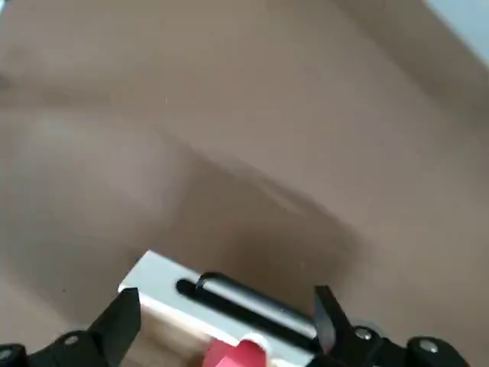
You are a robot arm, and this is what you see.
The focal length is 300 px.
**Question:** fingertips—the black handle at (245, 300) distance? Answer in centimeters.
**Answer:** 20.5

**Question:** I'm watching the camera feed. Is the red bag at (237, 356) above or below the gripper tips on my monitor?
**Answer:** below

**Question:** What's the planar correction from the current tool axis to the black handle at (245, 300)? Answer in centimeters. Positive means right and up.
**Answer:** 0.8, -10.1

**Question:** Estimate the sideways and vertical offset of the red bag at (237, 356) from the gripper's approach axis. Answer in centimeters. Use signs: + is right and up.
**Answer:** -0.1, -15.0

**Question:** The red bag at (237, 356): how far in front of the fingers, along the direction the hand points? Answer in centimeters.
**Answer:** 14.8

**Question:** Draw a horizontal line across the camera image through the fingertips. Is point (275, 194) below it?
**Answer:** no

